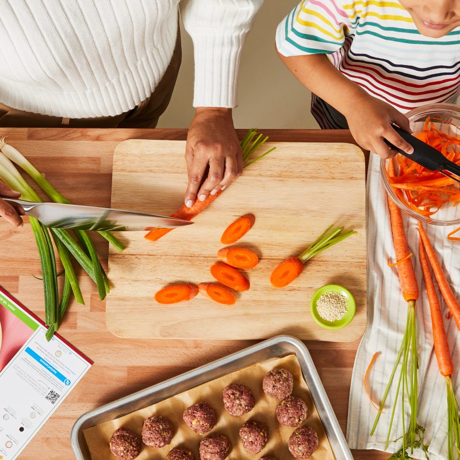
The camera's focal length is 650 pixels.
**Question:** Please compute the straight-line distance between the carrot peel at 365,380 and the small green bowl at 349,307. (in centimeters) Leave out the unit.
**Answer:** 12.8

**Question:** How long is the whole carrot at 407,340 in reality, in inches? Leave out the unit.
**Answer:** 19.6

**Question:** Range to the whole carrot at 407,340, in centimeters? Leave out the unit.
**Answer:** 107.0

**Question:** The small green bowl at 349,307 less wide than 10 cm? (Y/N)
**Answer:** Y

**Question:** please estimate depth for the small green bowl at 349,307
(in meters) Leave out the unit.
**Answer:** 1.074

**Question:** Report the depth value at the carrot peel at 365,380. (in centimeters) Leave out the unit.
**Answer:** 108.1

